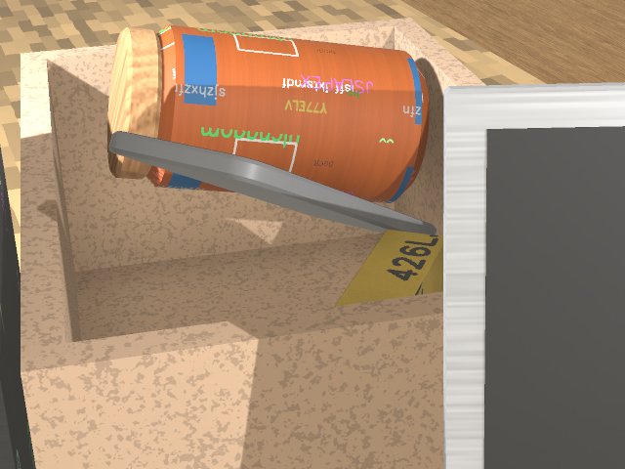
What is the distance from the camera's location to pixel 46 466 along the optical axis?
33.2cm

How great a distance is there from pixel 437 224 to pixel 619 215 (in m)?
0.306

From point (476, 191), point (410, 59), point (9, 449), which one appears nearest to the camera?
point (476, 191)

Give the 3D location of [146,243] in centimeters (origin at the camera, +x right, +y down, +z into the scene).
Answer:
(-8.8, 0.5, 62.7)

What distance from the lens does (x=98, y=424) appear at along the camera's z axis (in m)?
0.330

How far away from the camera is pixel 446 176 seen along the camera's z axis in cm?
26.7

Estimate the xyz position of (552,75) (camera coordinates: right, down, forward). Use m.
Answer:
(0.647, -0.428, 3.190)

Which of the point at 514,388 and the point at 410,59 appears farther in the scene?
the point at 410,59

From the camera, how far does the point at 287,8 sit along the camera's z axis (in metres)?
1.096

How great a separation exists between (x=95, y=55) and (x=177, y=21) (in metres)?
0.502

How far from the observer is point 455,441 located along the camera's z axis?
0.281m

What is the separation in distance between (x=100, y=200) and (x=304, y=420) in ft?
0.970

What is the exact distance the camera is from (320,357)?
0.337 m

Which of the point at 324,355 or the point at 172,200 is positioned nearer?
the point at 324,355

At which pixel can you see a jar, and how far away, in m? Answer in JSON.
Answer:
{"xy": [272, 106], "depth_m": 0.510}

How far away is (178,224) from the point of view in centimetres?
62.6

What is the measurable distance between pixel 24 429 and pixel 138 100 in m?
0.159

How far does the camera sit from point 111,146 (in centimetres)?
43.0
